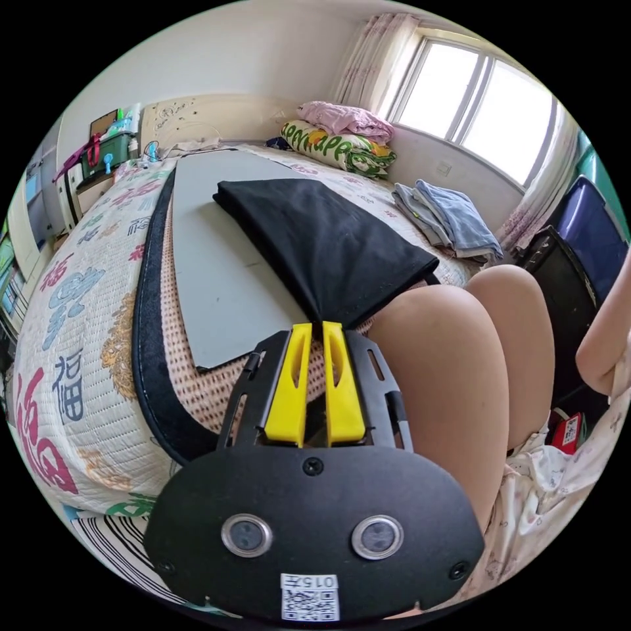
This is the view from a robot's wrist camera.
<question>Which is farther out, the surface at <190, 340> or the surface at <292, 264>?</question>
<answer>The surface at <292, 264>.</answer>
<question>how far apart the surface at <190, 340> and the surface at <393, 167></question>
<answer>1.890 m.</answer>
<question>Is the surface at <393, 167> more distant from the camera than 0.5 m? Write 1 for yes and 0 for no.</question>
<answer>1</answer>
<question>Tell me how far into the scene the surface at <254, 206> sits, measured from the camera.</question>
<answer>0.265 m.</answer>
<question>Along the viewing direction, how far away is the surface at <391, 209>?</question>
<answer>0.618 m.</answer>
